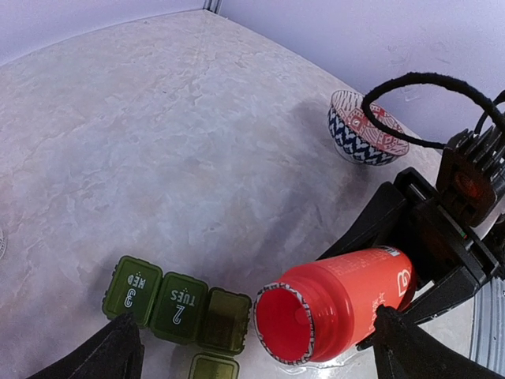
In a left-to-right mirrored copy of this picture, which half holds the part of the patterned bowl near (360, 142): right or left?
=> left
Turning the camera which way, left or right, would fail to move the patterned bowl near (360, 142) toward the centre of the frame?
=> left
